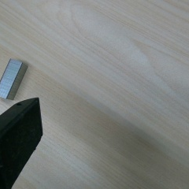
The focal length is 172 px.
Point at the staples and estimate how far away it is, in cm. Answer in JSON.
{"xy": [10, 79], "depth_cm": 14.5}
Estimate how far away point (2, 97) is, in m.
0.142
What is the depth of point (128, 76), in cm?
15.0
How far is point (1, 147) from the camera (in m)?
0.060
